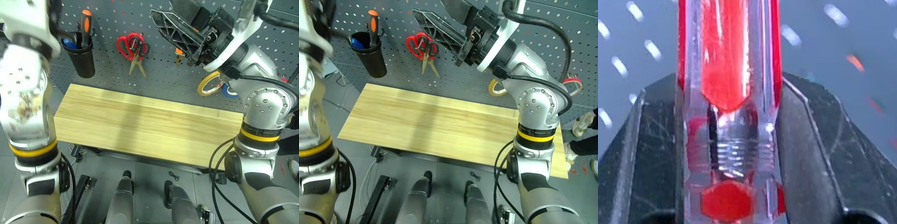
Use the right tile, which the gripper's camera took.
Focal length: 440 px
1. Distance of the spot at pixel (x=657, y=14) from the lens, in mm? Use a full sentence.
The distance from the camera to the spot at pixel (x=657, y=14) is 226 mm.
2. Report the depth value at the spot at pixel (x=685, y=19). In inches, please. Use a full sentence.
Seen from the camera, the spot at pixel (x=685, y=19) lies at a depth of 3.9 in.
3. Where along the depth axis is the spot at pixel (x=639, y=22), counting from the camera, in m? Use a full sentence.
In camera coordinates, the spot at pixel (x=639, y=22) has a depth of 0.230 m.
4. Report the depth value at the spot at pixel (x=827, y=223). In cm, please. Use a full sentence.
The spot at pixel (x=827, y=223) lies at roughly 6.8 cm from the camera.
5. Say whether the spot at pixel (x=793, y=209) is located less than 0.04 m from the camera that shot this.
nope
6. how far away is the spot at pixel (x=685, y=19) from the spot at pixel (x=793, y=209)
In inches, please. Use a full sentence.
distance from the spot at pixel (x=793, y=209) to the spot at pixel (x=685, y=19) is roughly 1.9 in
